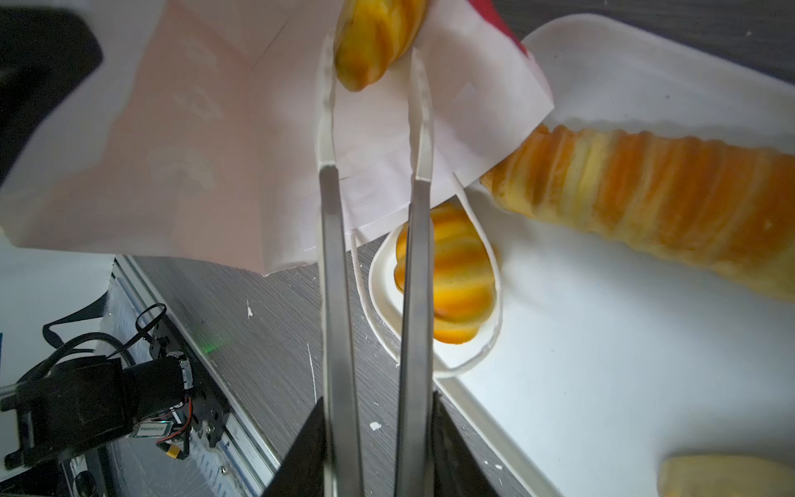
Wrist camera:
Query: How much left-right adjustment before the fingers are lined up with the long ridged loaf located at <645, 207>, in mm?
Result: right 129
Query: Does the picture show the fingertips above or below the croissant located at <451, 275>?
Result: below
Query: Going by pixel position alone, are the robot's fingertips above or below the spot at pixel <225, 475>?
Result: above
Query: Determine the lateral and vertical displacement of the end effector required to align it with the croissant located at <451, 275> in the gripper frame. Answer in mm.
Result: right 43, up 4
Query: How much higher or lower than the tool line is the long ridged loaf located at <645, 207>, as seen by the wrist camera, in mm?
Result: up 45
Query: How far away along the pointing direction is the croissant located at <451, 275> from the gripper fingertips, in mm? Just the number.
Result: 74
